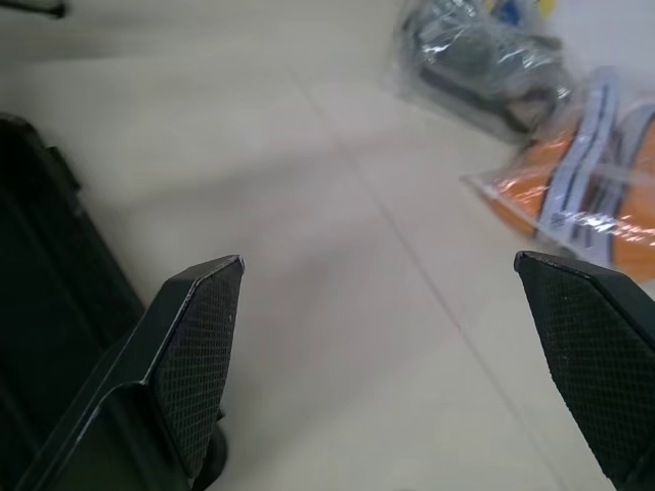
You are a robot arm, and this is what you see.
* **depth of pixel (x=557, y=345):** 8.4 cm.
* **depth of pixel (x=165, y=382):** 6.1 cm.
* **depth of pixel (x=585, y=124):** 42.0 cm.
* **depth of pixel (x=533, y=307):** 9.4 cm.
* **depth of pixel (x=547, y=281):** 8.8 cm.
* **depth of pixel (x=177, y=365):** 6.5 cm.
